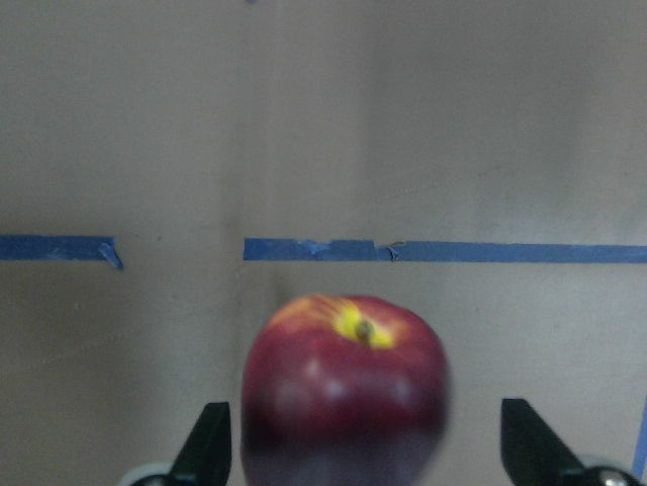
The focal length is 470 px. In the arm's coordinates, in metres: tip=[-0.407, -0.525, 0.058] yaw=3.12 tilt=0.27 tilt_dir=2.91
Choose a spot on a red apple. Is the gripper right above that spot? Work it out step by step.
Red apple: pixel (347, 382)
Where the gripper would land: (337, 374)
Offset right in the picture ≈ 0.004 m
Offset up in the picture ≈ -0.004 m
Picture right, in the arm's axes = (cos(yaw), sin(yaw)) = (cos(3.12), sin(3.12)) = (-1.000, 0.022)
Picture up, in the arm's axes = (-sin(yaw), cos(yaw)) = (-0.022, -1.000)
Move = offset right × picture right + offset up × picture up = 0.004 × (-1.000, 0.022) + (-0.004) × (-0.022, -1.000) = (-0.004, 0.004) m
Target = tip + move = (-0.407, -0.525) + (-0.004, 0.004) = (-0.411, -0.521) m
Length of the move = √((-0.004)² + 0.004²) = 0.006 m
Lined up (within 0.02 m)? 0.006 < 0.02, so yes
